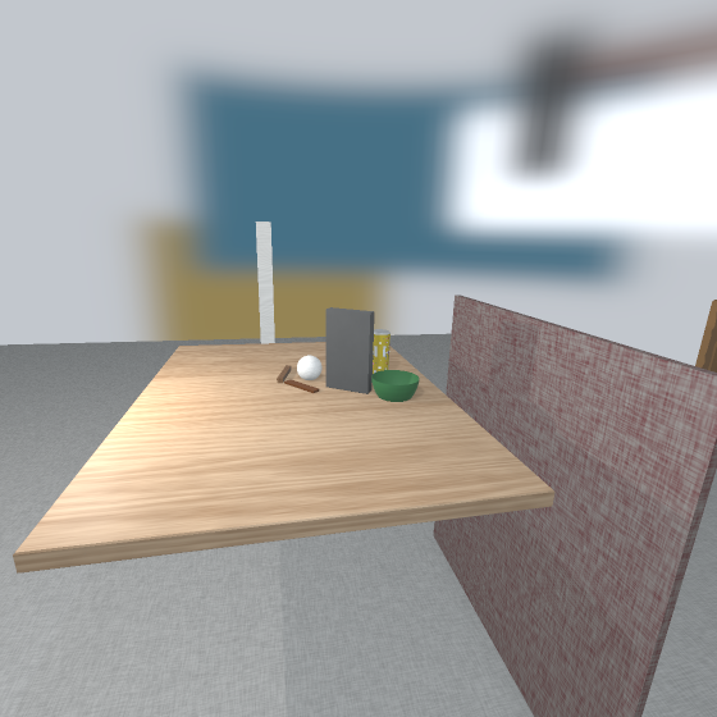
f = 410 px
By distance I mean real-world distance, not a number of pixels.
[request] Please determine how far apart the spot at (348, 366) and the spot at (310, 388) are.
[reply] roughly 0.111 m
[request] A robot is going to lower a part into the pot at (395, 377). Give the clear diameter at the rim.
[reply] roughly 0.113 m
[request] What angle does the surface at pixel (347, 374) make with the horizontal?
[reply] roughly 90 degrees
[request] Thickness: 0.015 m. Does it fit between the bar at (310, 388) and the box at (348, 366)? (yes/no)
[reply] yes
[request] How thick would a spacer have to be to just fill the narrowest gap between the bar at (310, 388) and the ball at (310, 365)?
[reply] roughly 0.018 m
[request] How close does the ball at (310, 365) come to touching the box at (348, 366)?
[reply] roughly 0.031 m
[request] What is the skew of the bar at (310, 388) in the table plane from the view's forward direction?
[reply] roughly 52 degrees
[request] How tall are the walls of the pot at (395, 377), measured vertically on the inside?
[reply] roughly 0.044 m
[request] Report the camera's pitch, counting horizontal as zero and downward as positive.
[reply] roughly 16 degrees
